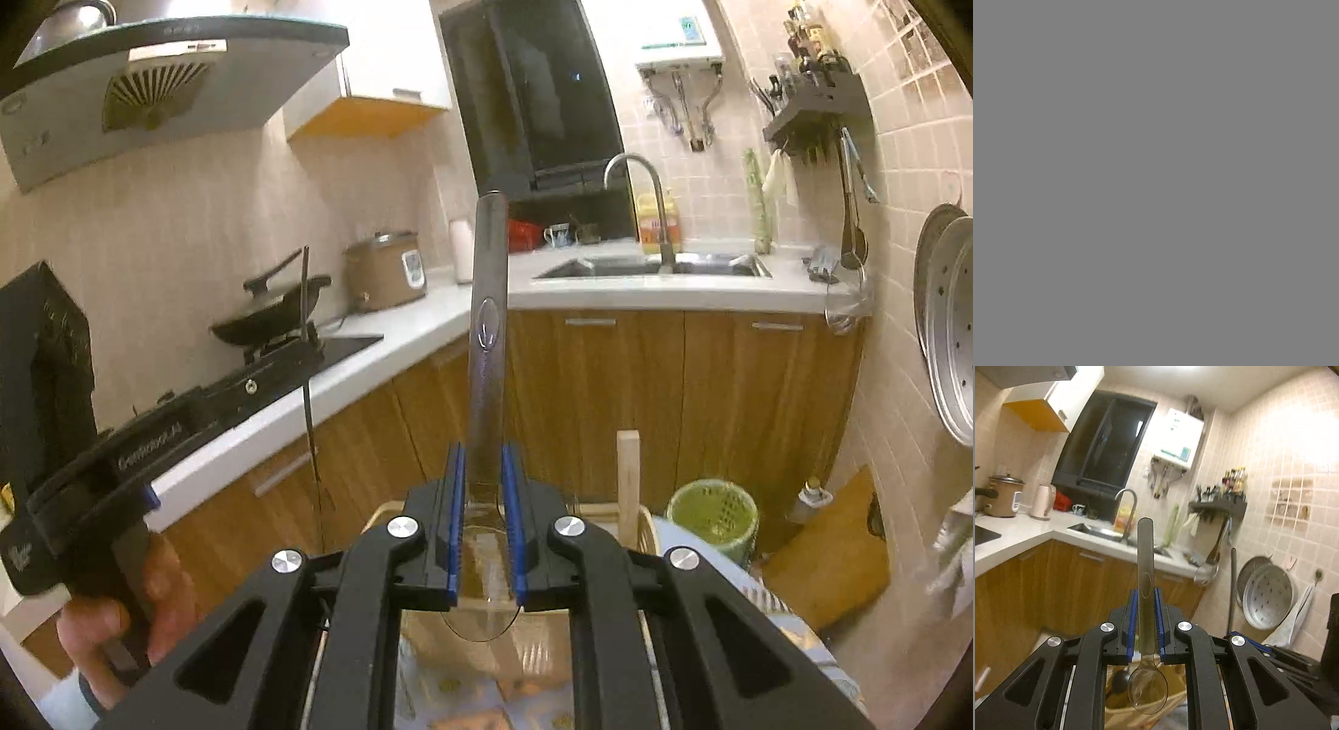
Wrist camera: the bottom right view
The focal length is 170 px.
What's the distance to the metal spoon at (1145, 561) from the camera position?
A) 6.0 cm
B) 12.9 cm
B
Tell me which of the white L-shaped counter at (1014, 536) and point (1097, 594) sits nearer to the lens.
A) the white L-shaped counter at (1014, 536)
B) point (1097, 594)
A
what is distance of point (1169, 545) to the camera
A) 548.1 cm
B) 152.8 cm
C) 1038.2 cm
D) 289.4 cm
B
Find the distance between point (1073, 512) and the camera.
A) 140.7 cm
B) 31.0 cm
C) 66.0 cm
A
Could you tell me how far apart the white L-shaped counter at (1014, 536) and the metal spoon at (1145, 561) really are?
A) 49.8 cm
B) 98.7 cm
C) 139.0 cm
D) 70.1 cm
D
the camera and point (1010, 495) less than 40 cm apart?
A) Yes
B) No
B
